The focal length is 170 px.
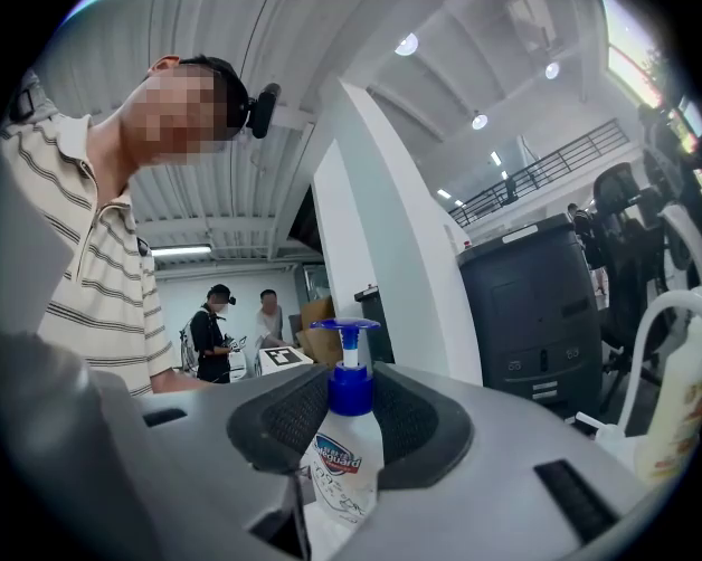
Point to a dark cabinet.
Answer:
(533, 310)

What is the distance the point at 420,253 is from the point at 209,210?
273.9 centimetres

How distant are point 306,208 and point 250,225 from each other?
959 mm

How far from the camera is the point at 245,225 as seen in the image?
7.535 feet

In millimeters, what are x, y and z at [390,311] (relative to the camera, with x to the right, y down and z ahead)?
(137, 106, 570)

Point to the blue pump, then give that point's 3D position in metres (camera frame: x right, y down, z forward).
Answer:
[347,365], at (-0.002, 0.055, 0.102)

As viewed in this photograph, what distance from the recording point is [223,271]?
10.050 feet

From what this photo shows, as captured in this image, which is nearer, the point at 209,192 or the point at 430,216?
the point at 430,216

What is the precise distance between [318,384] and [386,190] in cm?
58.5

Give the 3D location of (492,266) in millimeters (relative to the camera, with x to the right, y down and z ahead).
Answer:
(523, -51, 519)

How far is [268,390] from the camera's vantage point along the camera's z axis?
0.207 ft

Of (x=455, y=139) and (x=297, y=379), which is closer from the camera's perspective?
(x=297, y=379)

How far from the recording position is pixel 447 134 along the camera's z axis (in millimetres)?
3306

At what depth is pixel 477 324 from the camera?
1.865ft

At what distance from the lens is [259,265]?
3.391 meters

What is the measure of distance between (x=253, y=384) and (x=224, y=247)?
3.560 meters

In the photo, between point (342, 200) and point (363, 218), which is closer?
point (363, 218)

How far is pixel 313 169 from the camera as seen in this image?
152.0 centimetres

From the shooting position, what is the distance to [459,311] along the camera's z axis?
0.498 metres

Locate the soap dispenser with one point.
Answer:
(343, 466)
